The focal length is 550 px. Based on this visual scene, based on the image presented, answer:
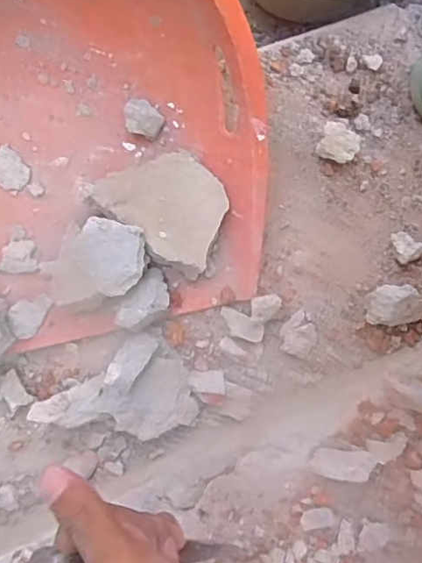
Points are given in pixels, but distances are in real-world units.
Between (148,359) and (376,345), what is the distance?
0.746 feet

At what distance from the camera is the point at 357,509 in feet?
1.352

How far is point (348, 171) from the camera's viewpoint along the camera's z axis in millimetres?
581

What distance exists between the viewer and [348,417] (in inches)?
16.51

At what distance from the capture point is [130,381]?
1.751 ft

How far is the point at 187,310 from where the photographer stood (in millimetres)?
572

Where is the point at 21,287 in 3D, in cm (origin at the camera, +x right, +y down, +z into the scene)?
(-18.7, 0.4, 57.0)

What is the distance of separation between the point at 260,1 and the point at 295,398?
1.668 ft

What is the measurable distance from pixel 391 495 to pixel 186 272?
0.882 ft

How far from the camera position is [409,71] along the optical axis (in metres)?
0.586

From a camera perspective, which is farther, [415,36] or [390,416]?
[415,36]

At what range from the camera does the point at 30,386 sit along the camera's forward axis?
0.568 m

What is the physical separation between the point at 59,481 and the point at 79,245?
283 mm

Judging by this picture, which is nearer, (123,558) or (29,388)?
(123,558)

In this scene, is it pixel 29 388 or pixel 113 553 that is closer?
pixel 113 553

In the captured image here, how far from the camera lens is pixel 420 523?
40.9 cm

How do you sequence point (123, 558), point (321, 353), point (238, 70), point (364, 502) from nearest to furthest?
point (123, 558), point (364, 502), point (238, 70), point (321, 353)

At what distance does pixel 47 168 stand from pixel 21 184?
0.030m

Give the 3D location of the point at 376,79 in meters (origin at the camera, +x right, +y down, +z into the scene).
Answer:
(0.183, -0.224, 0.585)

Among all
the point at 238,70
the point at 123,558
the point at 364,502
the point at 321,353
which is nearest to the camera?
the point at 123,558

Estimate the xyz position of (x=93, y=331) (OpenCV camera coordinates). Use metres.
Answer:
(-0.117, 0.048, 0.574)

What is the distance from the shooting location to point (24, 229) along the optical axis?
57.0cm

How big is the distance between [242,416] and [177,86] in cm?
33.9
